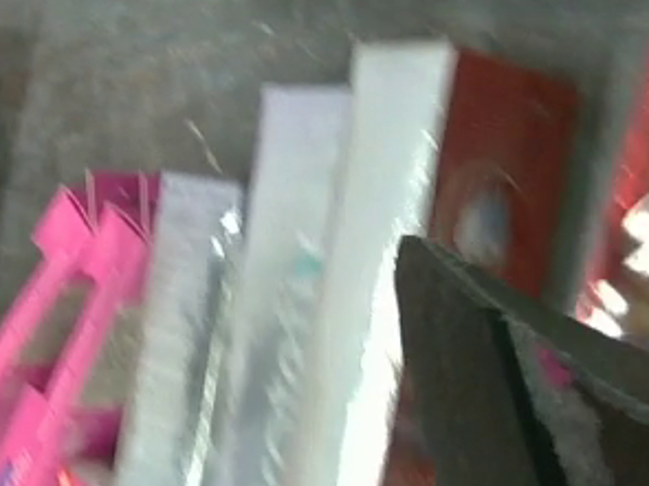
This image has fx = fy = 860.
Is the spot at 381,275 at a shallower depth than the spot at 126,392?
Yes.
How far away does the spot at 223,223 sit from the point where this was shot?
It's about 322 millimetres away.
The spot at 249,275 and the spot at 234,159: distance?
I get 76 millimetres.
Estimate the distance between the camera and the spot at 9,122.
Roughly 482 millimetres.
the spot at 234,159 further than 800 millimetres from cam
No.
